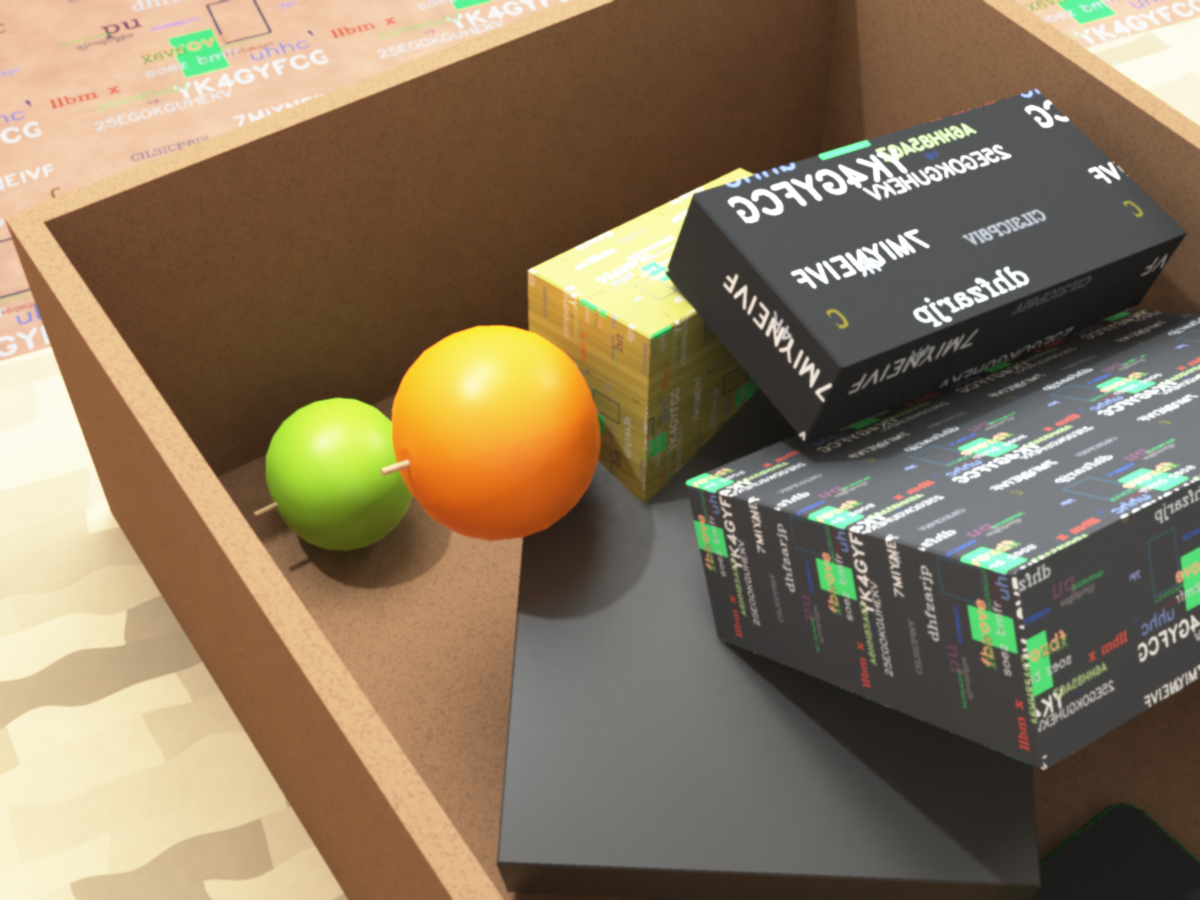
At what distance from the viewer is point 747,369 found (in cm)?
57.6

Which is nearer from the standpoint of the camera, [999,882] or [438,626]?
[999,882]

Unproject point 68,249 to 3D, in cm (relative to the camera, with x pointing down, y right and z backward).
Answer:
(-7.5, -19.8, -61.4)

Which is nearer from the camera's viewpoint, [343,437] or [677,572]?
[677,572]

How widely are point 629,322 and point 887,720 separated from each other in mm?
167

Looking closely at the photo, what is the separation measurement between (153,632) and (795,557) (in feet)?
0.966

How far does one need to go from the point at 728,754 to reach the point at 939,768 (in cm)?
7.3

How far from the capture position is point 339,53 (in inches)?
87.70

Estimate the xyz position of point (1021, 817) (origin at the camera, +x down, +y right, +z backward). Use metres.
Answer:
(0.125, 0.144, -0.562)

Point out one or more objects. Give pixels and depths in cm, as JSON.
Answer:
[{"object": "box", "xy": [917, 258], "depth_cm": 57.5}]

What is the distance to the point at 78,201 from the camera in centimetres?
60.8

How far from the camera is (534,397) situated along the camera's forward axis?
564 mm

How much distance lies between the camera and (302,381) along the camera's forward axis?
0.730m

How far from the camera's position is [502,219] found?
738 millimetres

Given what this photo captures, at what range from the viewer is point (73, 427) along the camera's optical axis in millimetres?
763

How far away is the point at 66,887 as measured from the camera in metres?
0.611

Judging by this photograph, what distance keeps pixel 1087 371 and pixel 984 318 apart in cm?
5.8

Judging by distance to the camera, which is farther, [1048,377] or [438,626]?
[438,626]
